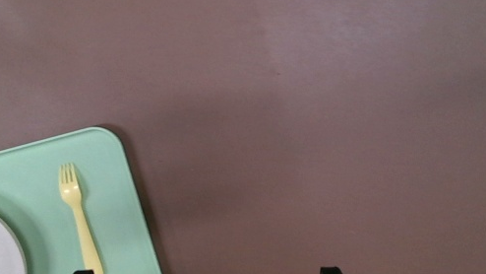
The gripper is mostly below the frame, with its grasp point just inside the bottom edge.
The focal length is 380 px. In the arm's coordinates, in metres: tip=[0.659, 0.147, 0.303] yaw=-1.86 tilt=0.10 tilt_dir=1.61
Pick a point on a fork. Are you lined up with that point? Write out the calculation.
Fork: pixel (68, 181)
Spot straight below the gripper: (246, 146)
Error right in the image ≈ -0.227 m
Error up in the image ≈ -0.045 m
Image right, in the arm's axes = (cos(yaw), sin(yaw)) = (cos(-1.86), sin(-1.86)) = (-0.285, -0.958)
Image up, in the arm's axes = (-sin(yaw), cos(yaw)) = (0.958, -0.285)
Move = error right * image right + error up * image up = -0.227 * (-0.285, -0.958) + (-0.045) * (0.958, -0.285) = (0.022, 0.230) m
Target = tip + move = (0.659, 0.147) + (0.022, 0.230) = (0.681, 0.377) m
Length of the move = sqrt(0.022^2 + 0.230^2) = 0.231 m
Lined up (within 0.02 m)? 0.231 >= 0.02, so no
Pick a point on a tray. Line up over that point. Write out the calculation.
Tray: pixel (13, 181)
Spot straight below the gripper: (246, 146)
Error right in the image ≈ -0.301 m
Error up in the image ≈ -0.046 m
Image right, in the arm's axes = (cos(yaw), sin(yaw)) = (cos(-1.86), sin(-1.86)) = (-0.285, -0.958)
Image up, in the arm's axes = (-sin(yaw), cos(yaw)) = (0.958, -0.285)
Move = error right * image right + error up * image up = -0.301 * (-0.285, -0.958) + (-0.046) * (0.958, -0.285) = (0.042, 0.301) m
Target = tip + move = (0.659, 0.147) + (0.042, 0.301) = (0.701, 0.448) m
Length of the move = sqrt(0.042^2 + 0.301^2) = 0.304 m
Lined up already (within 0.02 m)? 0.304 >= 0.02, so no
